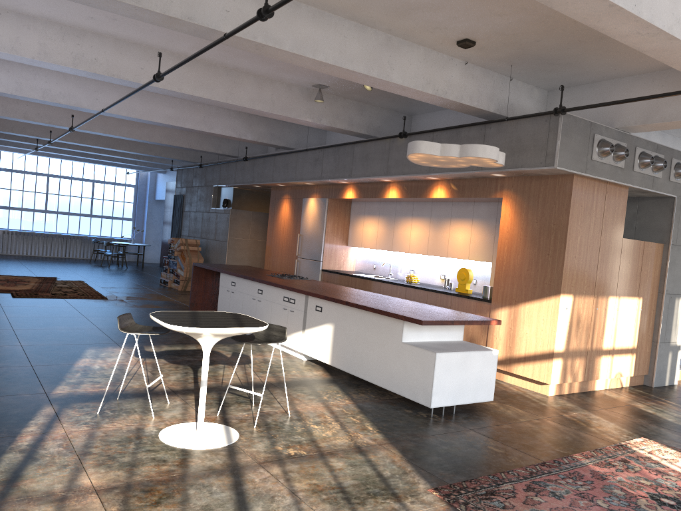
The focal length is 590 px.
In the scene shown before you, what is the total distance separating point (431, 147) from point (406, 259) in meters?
4.69

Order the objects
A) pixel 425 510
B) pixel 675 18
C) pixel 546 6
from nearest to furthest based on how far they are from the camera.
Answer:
1. pixel 425 510
2. pixel 675 18
3. pixel 546 6

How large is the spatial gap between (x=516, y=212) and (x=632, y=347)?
8.33ft

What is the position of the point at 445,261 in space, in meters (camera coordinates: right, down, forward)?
(1.35, -0.12, 9.89)

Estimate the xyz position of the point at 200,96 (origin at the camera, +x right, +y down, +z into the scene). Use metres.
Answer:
(-2.32, -2.42, 8.26)

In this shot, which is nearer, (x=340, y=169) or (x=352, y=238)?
(x=340, y=169)

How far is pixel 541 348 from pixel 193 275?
6.71 meters

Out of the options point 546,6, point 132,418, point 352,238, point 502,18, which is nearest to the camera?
point 132,418

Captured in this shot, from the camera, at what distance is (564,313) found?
718cm

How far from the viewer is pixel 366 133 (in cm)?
992

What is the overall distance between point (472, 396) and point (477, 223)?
11.8 feet

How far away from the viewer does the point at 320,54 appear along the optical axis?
601 centimetres

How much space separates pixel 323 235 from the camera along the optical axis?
1158 cm

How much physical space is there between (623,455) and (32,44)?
783cm

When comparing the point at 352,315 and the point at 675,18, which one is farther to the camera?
the point at 352,315

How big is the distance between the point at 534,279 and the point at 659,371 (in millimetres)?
2673

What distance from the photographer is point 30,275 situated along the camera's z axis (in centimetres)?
1500

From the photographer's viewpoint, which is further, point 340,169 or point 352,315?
point 340,169

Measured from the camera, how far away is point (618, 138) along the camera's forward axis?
24.0 feet

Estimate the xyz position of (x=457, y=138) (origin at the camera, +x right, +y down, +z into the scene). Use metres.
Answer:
(1.24, -1.76, 8.00)

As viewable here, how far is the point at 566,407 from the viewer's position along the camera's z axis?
22.2 ft

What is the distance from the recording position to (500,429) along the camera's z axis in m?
5.67

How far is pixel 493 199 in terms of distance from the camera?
841 cm
